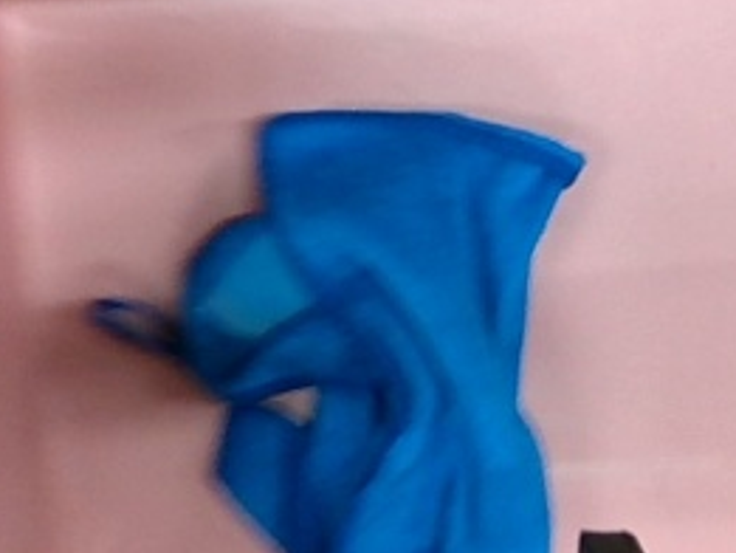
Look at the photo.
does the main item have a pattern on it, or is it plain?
it looks plain, with no printed pattern.
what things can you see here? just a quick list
blue cloth item, pink surface, dark piece at the bottom edge
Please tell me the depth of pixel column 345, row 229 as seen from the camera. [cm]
31.9 cm
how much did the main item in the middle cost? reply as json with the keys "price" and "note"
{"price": null, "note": "can't tell the price from a photo"}
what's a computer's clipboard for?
it temporarily holds stuff you copy or cut so you can paste it somewhere else.
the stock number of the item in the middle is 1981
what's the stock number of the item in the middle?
its stock number is 1981.
